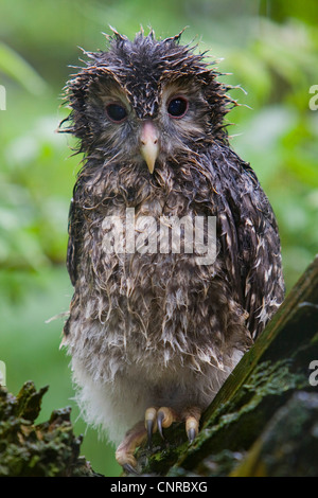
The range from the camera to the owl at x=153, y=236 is 55.1 centimeters.
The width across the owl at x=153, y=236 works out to 13.3 centimeters.
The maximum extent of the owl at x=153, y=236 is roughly 28.0 centimeters.
